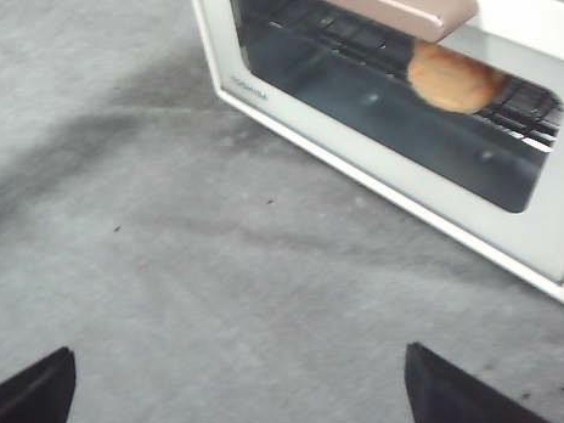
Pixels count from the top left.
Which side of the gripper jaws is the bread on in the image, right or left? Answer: Right.
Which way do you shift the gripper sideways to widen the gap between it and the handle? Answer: Left.
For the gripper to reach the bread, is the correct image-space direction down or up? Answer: Up.
